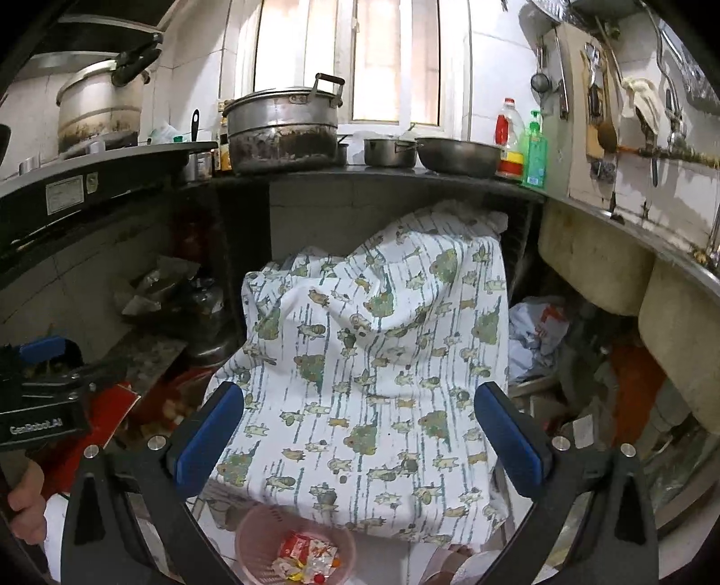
Who's closer to the camera, point x=393, y=341 or point x=381, y=463?
point x=381, y=463
What's the camera's distance to point x=127, y=256? Answer in centimetres.
69.9 centimeters
Say the depth of point x=317, y=437. Answer in centimetres.
50.3 centimeters
Compute the norm of the vector from point x=317, y=437 to point x=404, y=534. Answer in centimetres.
26.1 centimeters
Give me the direct distance from point x=393, y=341 to point x=369, y=438. Answer in centimetres.
20.4 centimeters
Along the viewing direction, how far away is point x=369, y=438? Answer in centimetres.
50.5 centimeters
How far from the camera would you say point x=404, y=534 is? Answer in centimetres.
36.4 centimeters
